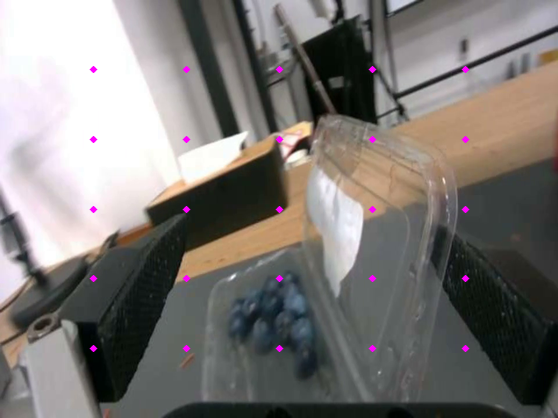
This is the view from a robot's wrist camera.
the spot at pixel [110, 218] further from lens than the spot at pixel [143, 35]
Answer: Yes
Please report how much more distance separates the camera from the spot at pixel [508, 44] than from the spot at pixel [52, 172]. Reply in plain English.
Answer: Around 1569 mm, I think.
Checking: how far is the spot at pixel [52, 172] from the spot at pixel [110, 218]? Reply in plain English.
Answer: About 141 mm.
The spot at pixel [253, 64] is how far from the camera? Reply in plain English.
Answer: Looks like 1123 mm.
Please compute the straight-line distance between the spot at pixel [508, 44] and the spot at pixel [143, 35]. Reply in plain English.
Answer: Close to 2733 mm.
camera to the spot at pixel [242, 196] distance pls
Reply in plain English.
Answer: 441 mm or so.
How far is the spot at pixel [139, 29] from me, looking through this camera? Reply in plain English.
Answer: Maybe 555 mm.
